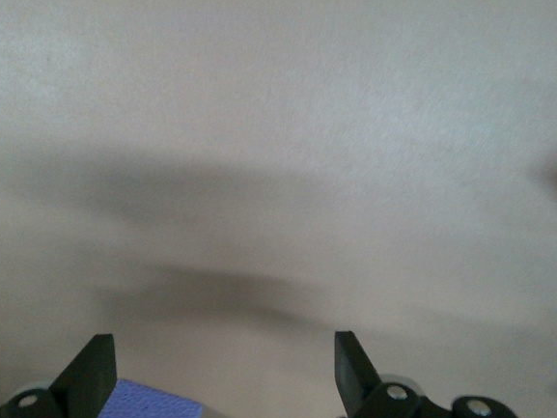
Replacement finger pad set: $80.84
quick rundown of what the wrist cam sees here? A mostly bare, pale grey-beige surface with soft, blurry shadows across it. Two black gripper fingers poke in from the bottom edge, and part of a blue-purple object with a textured surface is visible beside the left one.
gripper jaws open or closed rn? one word Open
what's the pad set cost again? $80.84
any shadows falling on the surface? Yes, soft blurry ones.
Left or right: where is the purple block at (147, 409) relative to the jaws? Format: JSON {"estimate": "left"}
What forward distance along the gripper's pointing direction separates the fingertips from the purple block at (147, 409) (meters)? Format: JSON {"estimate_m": 0.059}
